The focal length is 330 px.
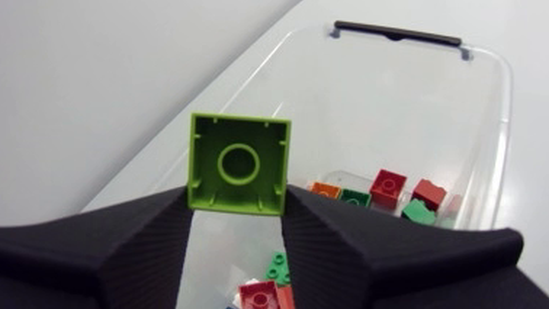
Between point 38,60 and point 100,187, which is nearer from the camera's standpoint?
point 38,60

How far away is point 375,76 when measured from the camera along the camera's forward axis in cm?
26.5

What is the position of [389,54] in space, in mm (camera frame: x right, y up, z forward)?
(93, 75, 239)

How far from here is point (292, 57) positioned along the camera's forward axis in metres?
0.269

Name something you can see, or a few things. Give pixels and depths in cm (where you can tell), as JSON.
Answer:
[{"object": "clear plastic container", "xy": [401, 100]}, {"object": "lime-green duplo brick", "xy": [237, 164], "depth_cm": 11.4}]

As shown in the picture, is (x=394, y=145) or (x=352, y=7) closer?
(x=394, y=145)

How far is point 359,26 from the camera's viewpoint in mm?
240

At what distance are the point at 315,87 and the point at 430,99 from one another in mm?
106

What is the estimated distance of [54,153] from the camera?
38.8 cm

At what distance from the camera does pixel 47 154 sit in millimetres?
379

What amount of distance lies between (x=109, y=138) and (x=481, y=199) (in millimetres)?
473

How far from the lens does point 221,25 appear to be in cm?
54.2

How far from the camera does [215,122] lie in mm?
109

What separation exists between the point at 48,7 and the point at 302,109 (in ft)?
1.078

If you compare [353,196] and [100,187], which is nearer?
[353,196]

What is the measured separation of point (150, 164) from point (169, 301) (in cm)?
41.3

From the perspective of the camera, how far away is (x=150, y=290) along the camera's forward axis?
6.7 cm

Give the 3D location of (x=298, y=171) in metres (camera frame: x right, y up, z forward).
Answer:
(0.023, -0.017, 0.320)
